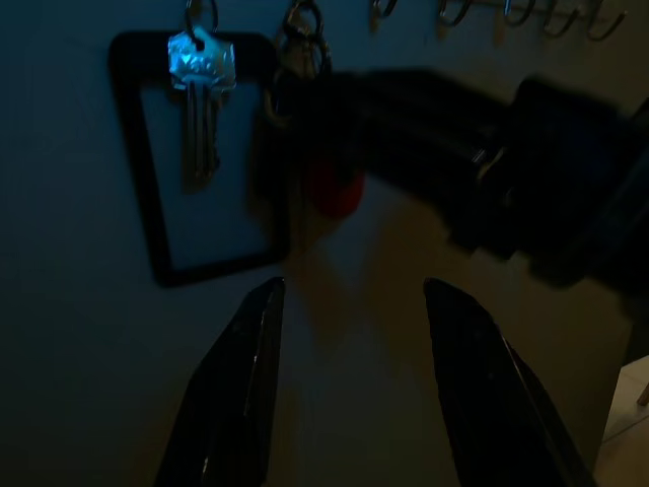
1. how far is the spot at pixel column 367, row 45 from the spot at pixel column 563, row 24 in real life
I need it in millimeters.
approx. 143 millimeters
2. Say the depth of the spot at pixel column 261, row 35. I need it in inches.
approx. 6.4 inches
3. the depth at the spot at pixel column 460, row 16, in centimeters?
approx. 20.6 centimeters
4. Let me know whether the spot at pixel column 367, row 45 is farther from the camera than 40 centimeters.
no
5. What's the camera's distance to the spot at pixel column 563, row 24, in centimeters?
approx. 24.6 centimeters
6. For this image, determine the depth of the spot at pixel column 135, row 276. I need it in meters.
approx. 0.171 meters
